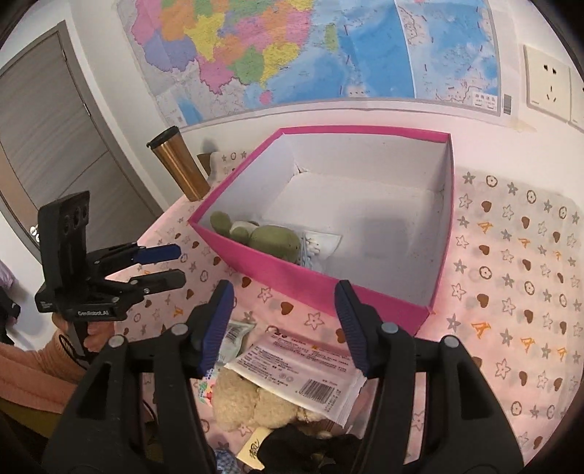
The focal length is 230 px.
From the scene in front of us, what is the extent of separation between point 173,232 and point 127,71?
2.340ft

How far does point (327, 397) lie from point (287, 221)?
26.7 centimetres

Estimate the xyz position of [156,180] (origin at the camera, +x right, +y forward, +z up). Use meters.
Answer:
(-0.809, 1.242, 0.310)

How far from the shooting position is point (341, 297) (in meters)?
0.10

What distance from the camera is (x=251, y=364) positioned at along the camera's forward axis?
0.587 ft

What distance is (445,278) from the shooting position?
210 mm

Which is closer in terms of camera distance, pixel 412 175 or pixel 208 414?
pixel 208 414

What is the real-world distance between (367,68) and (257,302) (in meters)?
0.36

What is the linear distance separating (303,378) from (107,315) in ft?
0.56

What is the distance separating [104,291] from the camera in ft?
0.44

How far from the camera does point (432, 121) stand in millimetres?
238

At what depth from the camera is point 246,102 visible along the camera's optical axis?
1.355 ft

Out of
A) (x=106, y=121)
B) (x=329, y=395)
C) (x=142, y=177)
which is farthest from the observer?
(x=142, y=177)

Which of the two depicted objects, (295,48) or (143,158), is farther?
(143,158)

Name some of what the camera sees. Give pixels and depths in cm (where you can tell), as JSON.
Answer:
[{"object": "tablecloth", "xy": [511, 291]}, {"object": "green plush toy", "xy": [270, 237], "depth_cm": 26.1}, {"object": "beige plush bear", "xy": [252, 405], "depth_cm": 14.6}, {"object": "pink tissue pack", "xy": [295, 371], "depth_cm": 17.1}, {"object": "pink box", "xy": [328, 291], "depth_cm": 17.8}, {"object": "gold tumbler", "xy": [179, 168], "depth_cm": 47.7}]

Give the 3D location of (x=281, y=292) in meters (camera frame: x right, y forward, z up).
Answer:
(-0.003, 0.276, -0.081)

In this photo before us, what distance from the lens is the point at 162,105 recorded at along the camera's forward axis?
592 mm

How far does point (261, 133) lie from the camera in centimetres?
46.0
